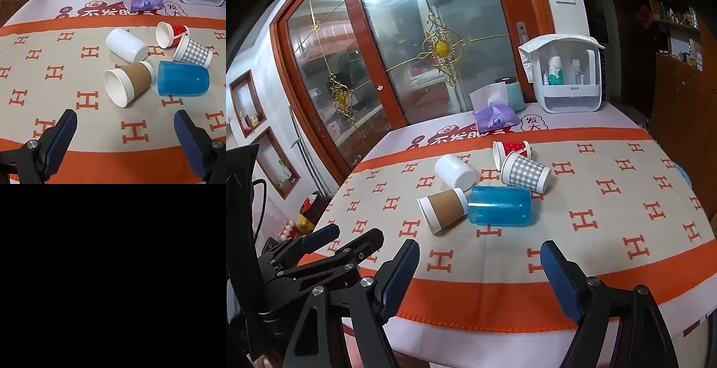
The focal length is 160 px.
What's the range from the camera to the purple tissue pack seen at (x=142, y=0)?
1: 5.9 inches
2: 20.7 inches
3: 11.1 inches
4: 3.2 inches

2

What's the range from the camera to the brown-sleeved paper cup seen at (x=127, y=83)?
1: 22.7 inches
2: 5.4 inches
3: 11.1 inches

3

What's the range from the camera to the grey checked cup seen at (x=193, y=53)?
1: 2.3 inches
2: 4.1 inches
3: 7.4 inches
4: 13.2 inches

4

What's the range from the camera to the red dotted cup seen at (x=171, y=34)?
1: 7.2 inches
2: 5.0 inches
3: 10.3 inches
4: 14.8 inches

4

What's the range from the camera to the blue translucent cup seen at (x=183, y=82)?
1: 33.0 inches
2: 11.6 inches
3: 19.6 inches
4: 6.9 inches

2

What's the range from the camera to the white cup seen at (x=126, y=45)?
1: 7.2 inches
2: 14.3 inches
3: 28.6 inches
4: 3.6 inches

2

